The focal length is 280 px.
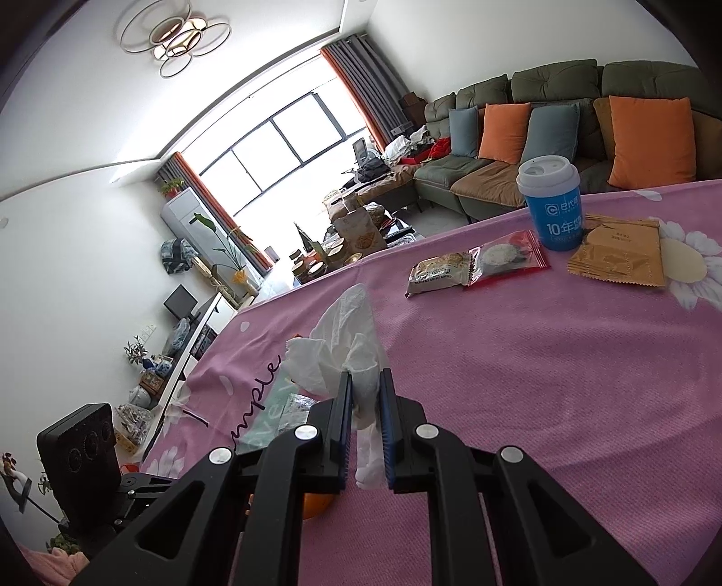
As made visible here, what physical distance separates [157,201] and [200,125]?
1.167 m

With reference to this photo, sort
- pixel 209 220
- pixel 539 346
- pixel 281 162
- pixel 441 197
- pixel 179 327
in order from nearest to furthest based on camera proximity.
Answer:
pixel 539 346 → pixel 441 197 → pixel 179 327 → pixel 209 220 → pixel 281 162

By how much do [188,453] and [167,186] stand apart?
12.173 ft

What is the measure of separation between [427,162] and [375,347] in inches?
92.24

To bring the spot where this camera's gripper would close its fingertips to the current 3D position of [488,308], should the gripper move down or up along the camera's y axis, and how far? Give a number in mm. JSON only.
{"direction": "up", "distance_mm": 39}

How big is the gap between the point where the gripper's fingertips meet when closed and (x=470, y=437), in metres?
0.069

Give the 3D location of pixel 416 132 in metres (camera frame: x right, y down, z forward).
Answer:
(0.571, -1.940, 2.505)

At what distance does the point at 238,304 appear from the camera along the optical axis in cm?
307.6

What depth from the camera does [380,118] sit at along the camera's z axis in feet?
9.207

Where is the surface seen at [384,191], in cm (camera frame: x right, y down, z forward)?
(17.2, -97.6, 210.0)

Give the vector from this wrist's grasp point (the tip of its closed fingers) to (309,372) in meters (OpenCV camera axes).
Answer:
(-0.029, -0.005, 0.010)

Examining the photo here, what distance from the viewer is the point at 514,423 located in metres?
0.128

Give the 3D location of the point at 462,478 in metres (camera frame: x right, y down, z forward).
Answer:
(0.025, 0.043, 0.058)

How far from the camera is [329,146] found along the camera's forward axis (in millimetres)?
3993

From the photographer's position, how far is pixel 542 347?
5.87 inches

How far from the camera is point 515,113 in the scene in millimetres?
1019

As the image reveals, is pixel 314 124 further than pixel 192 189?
Yes

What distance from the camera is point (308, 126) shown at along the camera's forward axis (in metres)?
3.756

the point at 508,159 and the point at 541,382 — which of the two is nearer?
the point at 541,382

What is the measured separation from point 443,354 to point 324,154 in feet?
15.581

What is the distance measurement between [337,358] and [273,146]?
4837mm

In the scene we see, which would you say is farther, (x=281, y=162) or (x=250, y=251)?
(x=281, y=162)

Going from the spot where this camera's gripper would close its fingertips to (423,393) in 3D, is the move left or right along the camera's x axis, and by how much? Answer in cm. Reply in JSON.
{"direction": "right", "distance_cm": 4.0}

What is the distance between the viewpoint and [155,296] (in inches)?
85.81

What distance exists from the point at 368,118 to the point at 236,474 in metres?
3.685

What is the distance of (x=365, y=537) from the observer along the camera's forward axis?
0.392 feet

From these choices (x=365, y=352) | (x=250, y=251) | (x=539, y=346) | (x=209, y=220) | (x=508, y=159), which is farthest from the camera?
(x=250, y=251)
